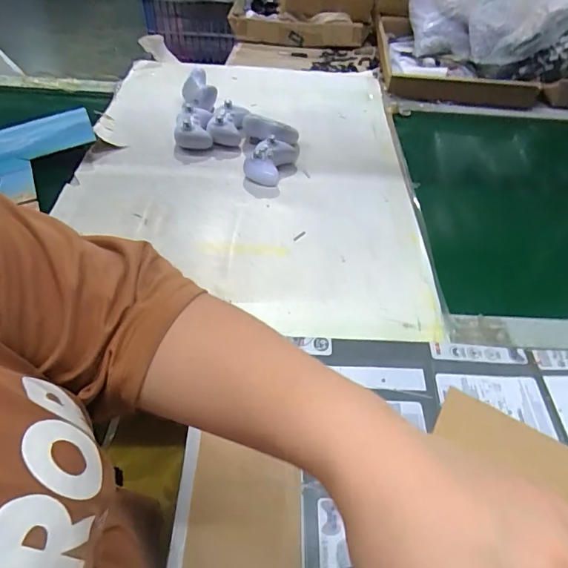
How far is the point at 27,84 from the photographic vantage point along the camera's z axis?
1.061 m

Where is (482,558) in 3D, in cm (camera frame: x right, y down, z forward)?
(6.7, 9.3, 14.8)

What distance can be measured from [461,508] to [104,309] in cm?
19.8

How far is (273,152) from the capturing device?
821 mm

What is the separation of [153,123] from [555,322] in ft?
2.714

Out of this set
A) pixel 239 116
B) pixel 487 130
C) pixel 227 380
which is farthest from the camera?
pixel 487 130

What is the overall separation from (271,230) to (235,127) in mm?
305

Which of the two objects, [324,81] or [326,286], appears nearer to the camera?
[326,286]

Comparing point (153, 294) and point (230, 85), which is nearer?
point (153, 294)

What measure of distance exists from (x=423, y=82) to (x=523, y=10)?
0.310 metres

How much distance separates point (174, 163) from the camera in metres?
0.848

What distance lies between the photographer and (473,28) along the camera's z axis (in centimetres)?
106.0

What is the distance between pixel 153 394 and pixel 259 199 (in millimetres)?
556

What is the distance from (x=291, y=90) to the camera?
3.560 feet

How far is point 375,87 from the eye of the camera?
1.064m

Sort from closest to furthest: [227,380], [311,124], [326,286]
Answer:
1. [227,380]
2. [326,286]
3. [311,124]

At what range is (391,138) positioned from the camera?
0.909m

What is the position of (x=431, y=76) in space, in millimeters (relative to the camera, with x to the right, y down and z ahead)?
(373, -527, 1104)

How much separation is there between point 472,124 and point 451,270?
27.36 inches

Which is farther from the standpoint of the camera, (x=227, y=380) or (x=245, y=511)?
(x=245, y=511)

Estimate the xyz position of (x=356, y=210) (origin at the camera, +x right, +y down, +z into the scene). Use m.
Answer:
(0.124, -0.125, 0.747)

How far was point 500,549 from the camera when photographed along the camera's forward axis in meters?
0.149

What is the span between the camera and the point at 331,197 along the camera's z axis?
770mm
